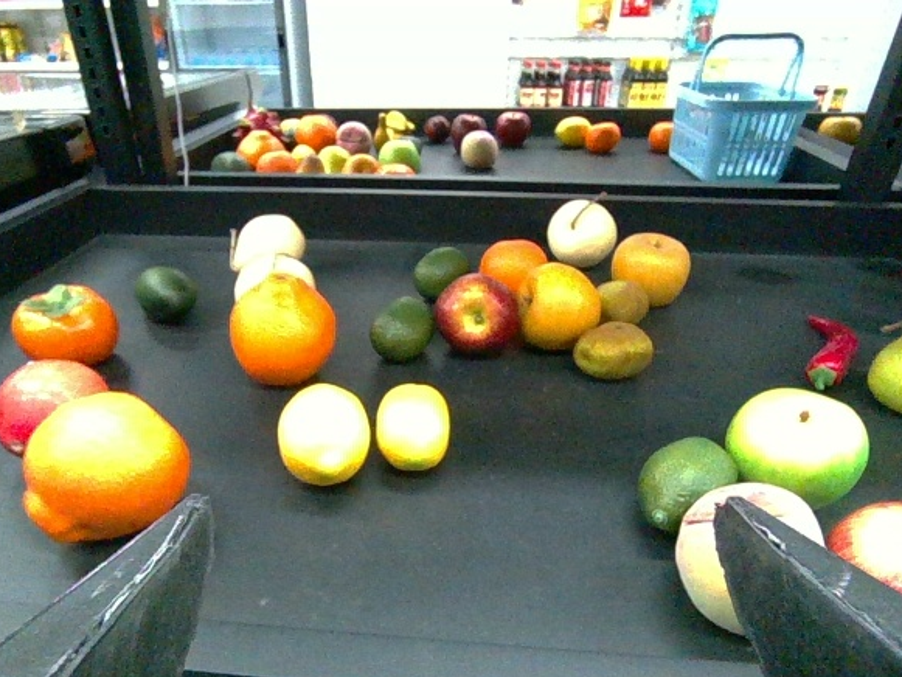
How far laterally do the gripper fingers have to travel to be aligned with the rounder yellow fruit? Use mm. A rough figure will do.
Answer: Around 70 millimetres to the left.
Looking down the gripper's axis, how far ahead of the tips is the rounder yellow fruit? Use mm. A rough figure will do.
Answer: 291 millimetres in the pointing direction.
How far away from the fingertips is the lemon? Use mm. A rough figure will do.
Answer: Something like 372 millimetres.
